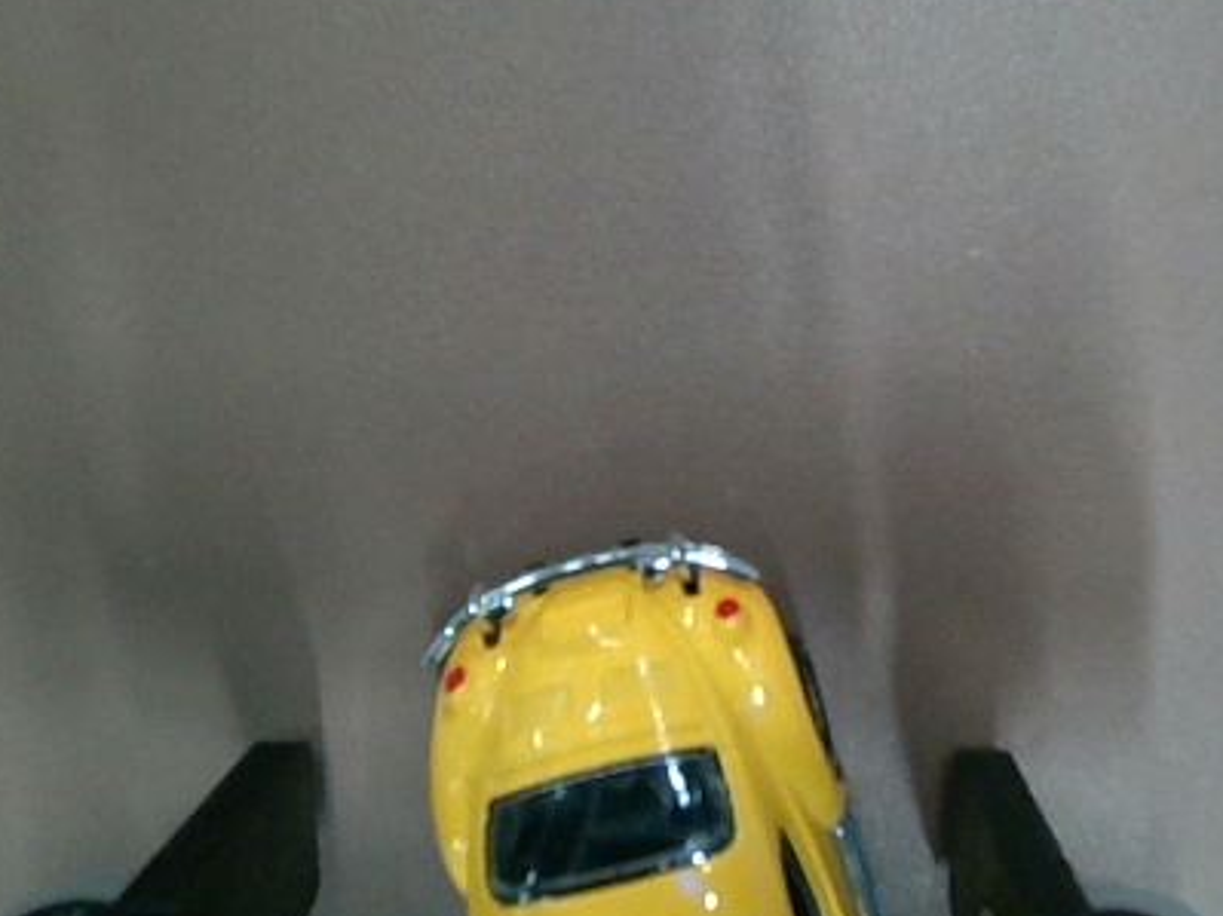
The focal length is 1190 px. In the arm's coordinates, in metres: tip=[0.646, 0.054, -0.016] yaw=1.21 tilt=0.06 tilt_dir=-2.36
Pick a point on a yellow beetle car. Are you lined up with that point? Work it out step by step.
Yellow beetle car: at (642, 840)
Spot straight below the gripper: (643, 785)
Error right in the picture ≈ 0.004 m
Error up in the picture ≈ 0.014 m, ignoring height (the point only appears below the landing spot because of the viewpoint)
Picture right, in the arm's axes = (cos(yaw), sin(yaw)) = (cos(1.21), sin(1.21)) = (0.353, 0.936)
Picture up, in the arm's axes = (-sin(yaw), cos(yaw)) = (-0.936, 0.353)
Move = error right × picture right + error up × picture up = 0.004 × (0.353, 0.936) + 0.014 × (-0.936, 0.353) = (-0.012, 0.009) m
New position = tip + move = (0.646, 0.054) + (-0.012, 0.009) = (0.634, 0.063) m
Distance to move = √((-0.012)² + 0.009²) = 0.015 m
Lined up (within 0.02 m)? 0.015 < 0.02, so yes
